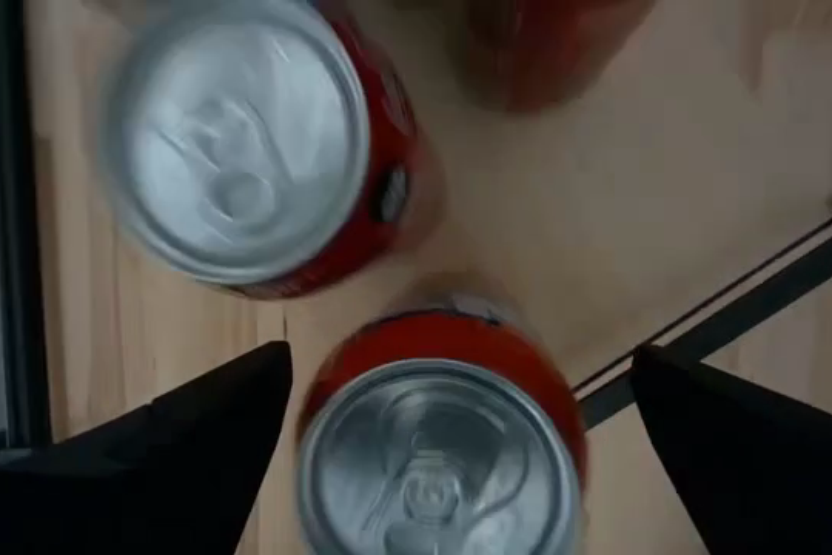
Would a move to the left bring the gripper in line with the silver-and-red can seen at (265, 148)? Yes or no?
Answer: Yes
